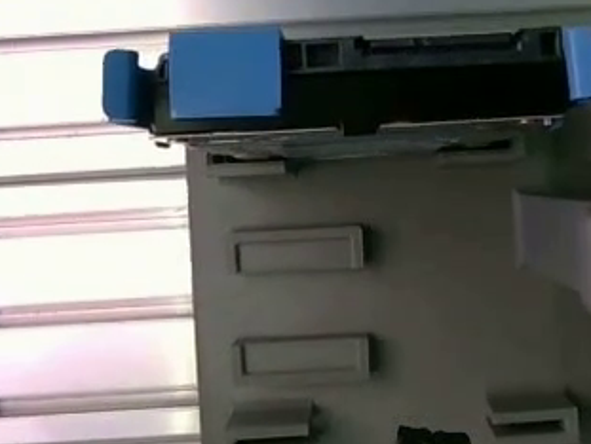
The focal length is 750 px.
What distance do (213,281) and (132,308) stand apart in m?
0.041

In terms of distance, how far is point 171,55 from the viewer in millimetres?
178

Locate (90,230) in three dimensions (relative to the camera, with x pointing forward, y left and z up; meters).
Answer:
(0.347, 0.090, -0.003)

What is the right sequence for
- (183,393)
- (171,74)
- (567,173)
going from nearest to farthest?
(171,74) → (567,173) → (183,393)

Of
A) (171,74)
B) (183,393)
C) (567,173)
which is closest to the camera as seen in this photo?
(171,74)

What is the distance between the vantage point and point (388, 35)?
328mm

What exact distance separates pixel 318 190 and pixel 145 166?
0.078 metres

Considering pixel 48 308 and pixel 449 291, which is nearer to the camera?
pixel 449 291

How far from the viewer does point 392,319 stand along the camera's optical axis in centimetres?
32.8

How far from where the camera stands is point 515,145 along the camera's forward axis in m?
0.282

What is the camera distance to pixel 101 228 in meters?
0.346

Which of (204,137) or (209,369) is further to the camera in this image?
(209,369)

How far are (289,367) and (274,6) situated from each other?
0.157 meters

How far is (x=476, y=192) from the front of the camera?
321 mm

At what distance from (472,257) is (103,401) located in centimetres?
17.5

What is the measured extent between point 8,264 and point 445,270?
0.193m

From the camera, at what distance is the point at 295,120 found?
0.587 ft

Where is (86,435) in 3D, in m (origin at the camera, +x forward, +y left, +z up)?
(0.353, 0.091, -0.094)

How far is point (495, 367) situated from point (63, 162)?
211 mm

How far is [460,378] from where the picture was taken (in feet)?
1.072

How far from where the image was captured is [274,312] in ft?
1.088

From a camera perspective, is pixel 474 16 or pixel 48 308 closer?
pixel 474 16

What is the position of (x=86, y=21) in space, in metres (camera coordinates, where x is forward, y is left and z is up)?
(0.341, 0.092, 0.089)
